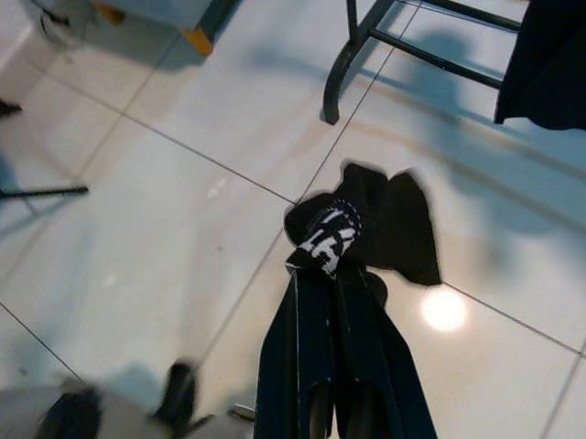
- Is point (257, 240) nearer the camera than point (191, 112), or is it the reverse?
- point (257, 240)
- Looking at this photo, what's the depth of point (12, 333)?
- 863mm
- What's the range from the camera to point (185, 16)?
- 830mm
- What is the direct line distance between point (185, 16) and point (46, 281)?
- 710mm
